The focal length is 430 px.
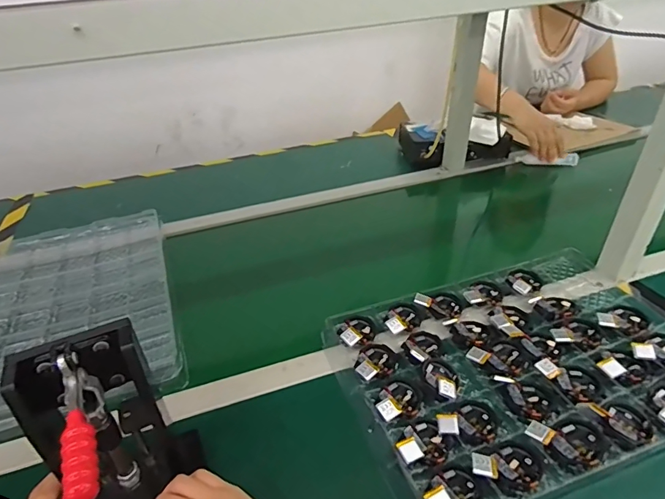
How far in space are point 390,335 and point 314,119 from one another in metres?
1.675

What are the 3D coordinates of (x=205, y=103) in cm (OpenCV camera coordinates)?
(-55.2, -63.1, 182.7)

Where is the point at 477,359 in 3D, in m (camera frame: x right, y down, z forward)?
(0.180, 0.138, 0.550)

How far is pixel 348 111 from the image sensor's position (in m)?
2.140

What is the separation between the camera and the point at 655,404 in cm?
49.7

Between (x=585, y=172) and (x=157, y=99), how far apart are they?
5.286ft

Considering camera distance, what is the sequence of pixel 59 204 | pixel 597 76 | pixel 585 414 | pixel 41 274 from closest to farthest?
pixel 585 414 < pixel 41 274 < pixel 59 204 < pixel 597 76

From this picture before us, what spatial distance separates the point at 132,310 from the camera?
2.073 feet

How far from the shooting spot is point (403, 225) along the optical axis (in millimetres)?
936

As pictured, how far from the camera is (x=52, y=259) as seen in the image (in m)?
0.734

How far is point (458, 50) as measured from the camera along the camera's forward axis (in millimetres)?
900

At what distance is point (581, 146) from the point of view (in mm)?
1084

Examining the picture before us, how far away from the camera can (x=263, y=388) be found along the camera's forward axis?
0.538m

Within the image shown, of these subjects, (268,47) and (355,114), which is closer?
(268,47)

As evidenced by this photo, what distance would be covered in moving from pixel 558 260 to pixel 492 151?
1.393 ft

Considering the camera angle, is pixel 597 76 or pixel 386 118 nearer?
pixel 597 76

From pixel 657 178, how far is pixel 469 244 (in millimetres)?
552

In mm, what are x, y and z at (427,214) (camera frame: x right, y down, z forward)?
(221, -83, 1022)

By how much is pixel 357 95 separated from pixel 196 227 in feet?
4.883

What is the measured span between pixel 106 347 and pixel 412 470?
0.316 m

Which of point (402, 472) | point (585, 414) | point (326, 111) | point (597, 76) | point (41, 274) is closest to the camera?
point (402, 472)

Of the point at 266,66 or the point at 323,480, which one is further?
the point at 266,66

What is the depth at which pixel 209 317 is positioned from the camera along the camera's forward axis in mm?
703
